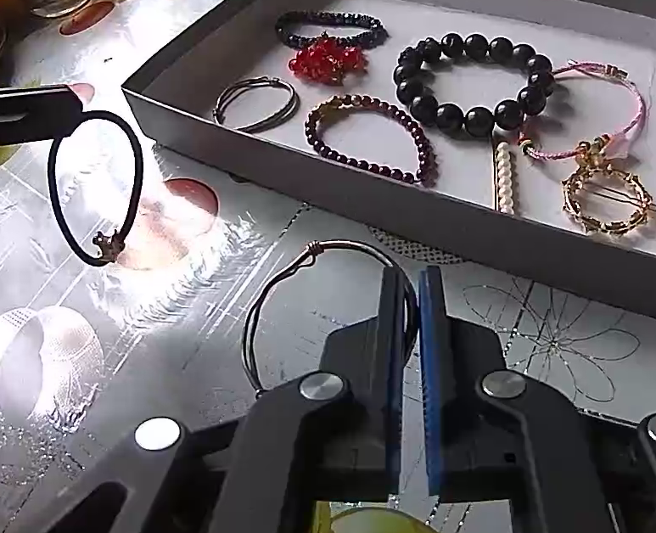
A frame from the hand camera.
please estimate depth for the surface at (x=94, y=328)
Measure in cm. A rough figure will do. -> 22cm
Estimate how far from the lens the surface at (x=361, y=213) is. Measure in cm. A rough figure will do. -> 22cm
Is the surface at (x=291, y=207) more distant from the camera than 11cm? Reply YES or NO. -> YES
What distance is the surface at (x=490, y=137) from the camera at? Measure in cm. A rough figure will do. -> 24cm
